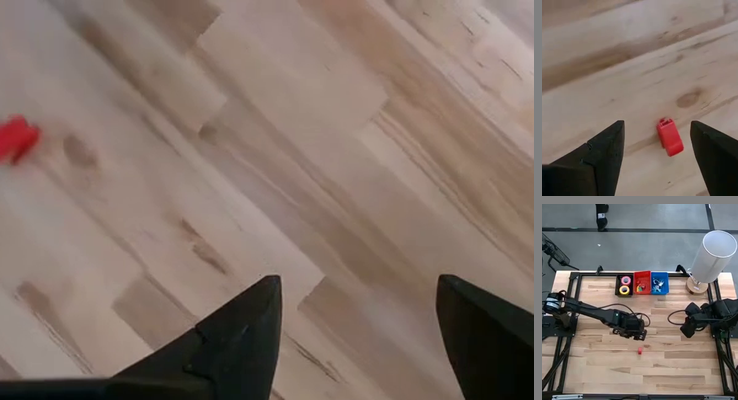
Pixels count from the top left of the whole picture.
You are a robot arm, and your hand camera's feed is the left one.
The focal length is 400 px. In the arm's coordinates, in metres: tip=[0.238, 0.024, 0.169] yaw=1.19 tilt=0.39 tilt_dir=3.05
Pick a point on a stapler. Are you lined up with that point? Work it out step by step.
Stapler: pixel (8, 138)
Spot straight below the gripper: (370, 251)
Gap right in the picture ≈ -0.260 m
Gap up in the picture ≈ 0.080 m
Picture right, in the arm's axes = (cos(yaw), sin(yaw)) = (cos(1.19), sin(1.19)) = (0.372, 0.928)
Picture up, in the arm's axes = (-sin(yaw), cos(yaw)) = (-0.928, 0.372)
Move = gap right × picture right + gap up × picture up = -0.260 × (0.372, 0.928) + 0.080 × (-0.928, 0.372) = (-0.171, -0.212) m
New position = tip + move = (0.238, 0.024) + (-0.171, -0.212) = (0.067, -0.188) m
Distance to move = √((-0.171)² + (-0.212)²) = 0.272 m
Lined up (within 0.02 m)? 0.272 ≥ 0.02, so no
